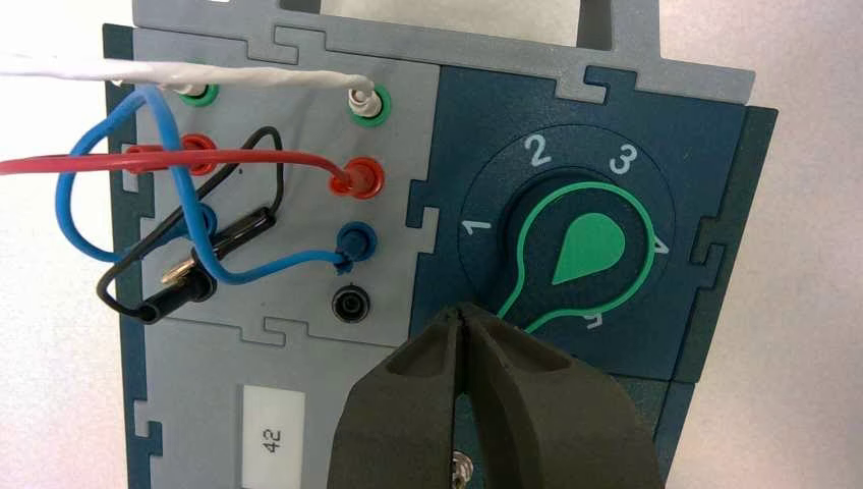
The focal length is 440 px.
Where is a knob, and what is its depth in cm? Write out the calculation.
Pixel: (580, 251)
Edges: (571, 315), (581, 182)
Size in pixels = √((581 - 571)² + (315 - 182)²) = 133 px
Actual size ≈ 4.2 cm
Distance from the camera = focal length × actual size / size in pixels = 440 × 4.2 / 133 = 13.9 cm
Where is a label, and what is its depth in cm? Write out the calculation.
Pixel: (272, 439)
Edges: (241, 436), (304, 438)
Size in pixels = √((304 - 241)² + (438 - 436)²) = 63 px
Actual size ≈ 2.5 cm
Distance from the camera = focal length × actual size / size in pixels = 440 × 2.5 / 63 = 17.5 cm
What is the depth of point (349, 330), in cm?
16.3
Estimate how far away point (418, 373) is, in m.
0.089
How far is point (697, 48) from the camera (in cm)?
21.6
